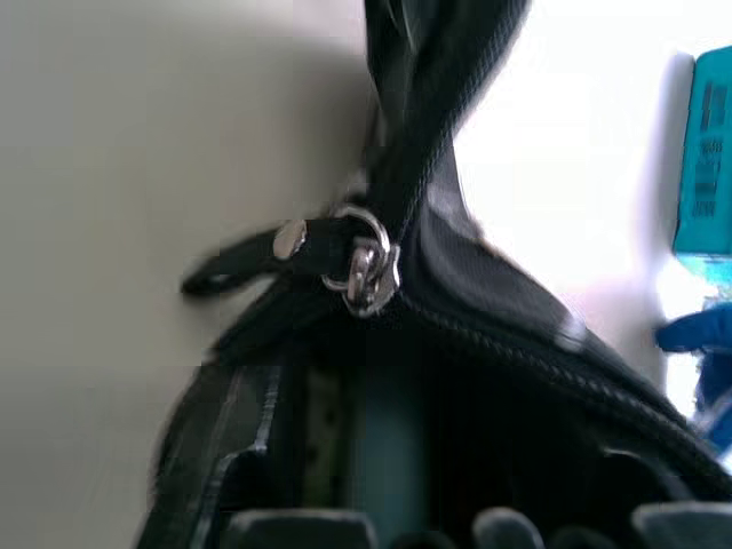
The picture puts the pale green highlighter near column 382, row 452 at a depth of 7 centimetres.
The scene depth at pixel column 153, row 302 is 12 centimetres.
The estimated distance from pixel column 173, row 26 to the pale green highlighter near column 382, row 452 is 12 centimetres.
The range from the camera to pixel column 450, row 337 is 7 centimetres.
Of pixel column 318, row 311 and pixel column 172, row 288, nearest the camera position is pixel column 318, row 311.
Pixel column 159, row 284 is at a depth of 12 centimetres.
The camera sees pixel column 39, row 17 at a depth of 10 centimetres.
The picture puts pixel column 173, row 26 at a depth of 12 centimetres.
